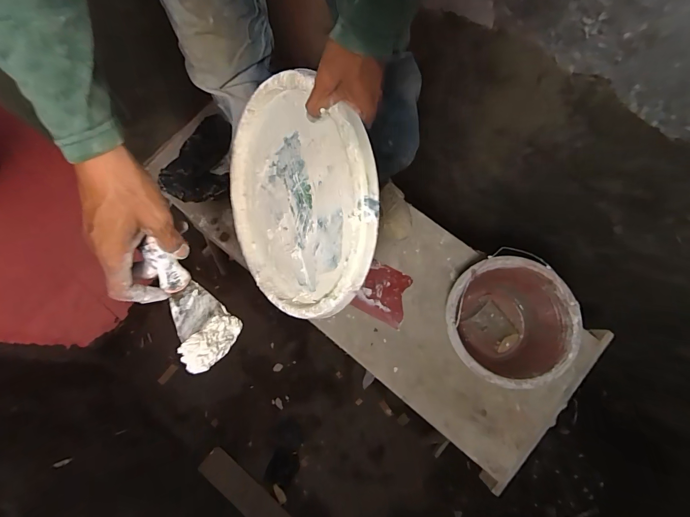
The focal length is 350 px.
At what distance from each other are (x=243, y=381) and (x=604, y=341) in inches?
76.07

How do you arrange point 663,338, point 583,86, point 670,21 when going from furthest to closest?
1. point 663,338
2. point 583,86
3. point 670,21

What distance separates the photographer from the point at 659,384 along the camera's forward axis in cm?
157.3

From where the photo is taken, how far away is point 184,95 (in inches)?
44.83

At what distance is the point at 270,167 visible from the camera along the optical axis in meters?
0.491

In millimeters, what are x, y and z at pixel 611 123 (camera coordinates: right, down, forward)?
(650, -330, 864)

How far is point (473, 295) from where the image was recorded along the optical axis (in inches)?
34.60

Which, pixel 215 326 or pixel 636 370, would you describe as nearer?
pixel 215 326

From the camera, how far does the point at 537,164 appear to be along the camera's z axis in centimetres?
114.6

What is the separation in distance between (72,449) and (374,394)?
4.808 feet

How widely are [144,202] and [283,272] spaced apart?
22.2 centimetres

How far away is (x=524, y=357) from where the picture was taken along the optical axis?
2.671ft

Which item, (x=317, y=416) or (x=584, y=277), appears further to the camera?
(x=317, y=416)

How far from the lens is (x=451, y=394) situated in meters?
0.825

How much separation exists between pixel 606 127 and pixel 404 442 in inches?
72.04

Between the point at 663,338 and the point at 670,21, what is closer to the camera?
the point at 670,21

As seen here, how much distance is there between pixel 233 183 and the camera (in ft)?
1.801

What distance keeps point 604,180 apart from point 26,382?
2412 mm

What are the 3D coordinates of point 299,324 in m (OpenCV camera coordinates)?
(-0.297, 0.429, 2.293)

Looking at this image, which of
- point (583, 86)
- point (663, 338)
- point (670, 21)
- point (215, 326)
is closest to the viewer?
point (215, 326)

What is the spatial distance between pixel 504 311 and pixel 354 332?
367mm

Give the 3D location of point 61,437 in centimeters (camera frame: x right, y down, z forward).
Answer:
(-115.9, 73.1, 144.7)

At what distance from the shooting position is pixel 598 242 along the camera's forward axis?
1.235 m
